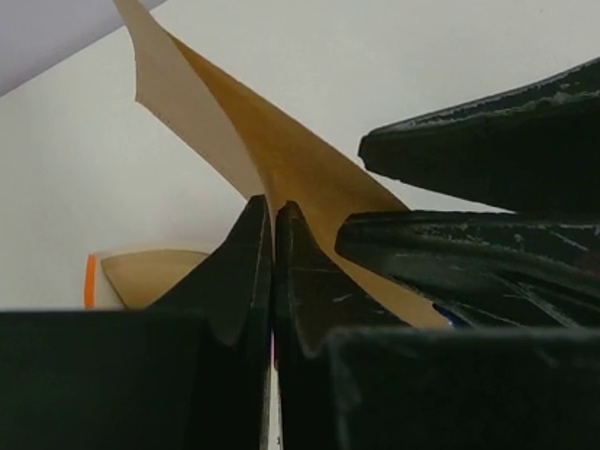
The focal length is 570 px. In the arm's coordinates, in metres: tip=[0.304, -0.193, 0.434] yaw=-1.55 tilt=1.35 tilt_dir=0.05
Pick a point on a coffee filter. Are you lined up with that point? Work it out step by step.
Coffee filter: pixel (234, 120)
Going straight down, the gripper lands at: (344, 371)
Offset right in the image ≈ -0.006 m
Offset up in the image ≈ 0.016 m
Image right, in the arm's axes = (cos(yaw), sin(yaw)) = (cos(-1.55), sin(-1.55)) = (0.021, -1.000)
Image up, in the arm's axes = (-sin(yaw), cos(yaw)) = (1.000, 0.021)
Move = offset right × image right + offset up × image up = -0.006 × (0.021, -1.000) + 0.016 × (1.000, 0.021) = (0.016, 0.006) m
Target = tip + move = (0.304, -0.193) + (0.016, 0.006) = (0.320, -0.187) m
Distance to move = √(0.016² + 0.006²) = 0.017 m
Lined up (within 0.02 m)? 0.017 < 0.02, so yes
